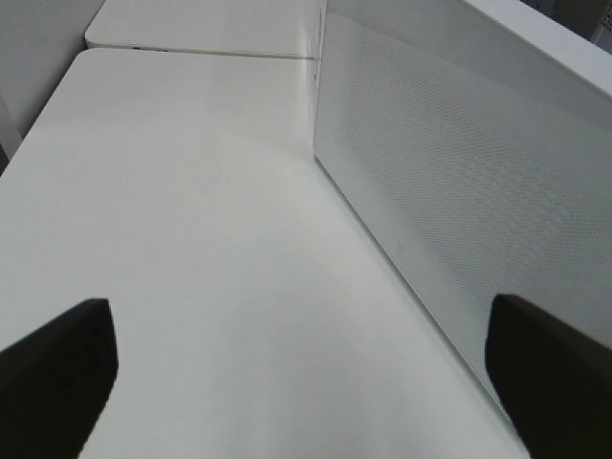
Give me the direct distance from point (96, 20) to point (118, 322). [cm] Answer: Approximately 54 centimeters.
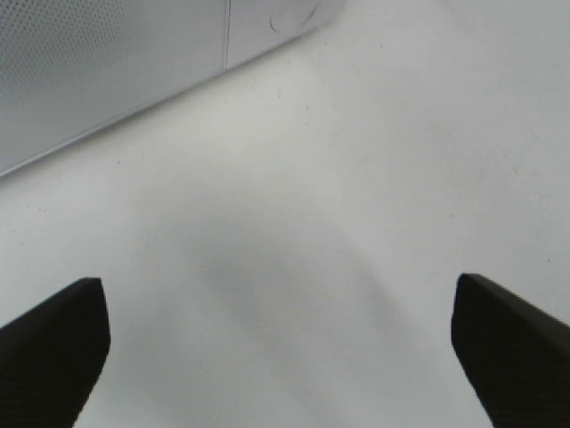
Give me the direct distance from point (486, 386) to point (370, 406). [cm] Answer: Approximately 15 centimeters.
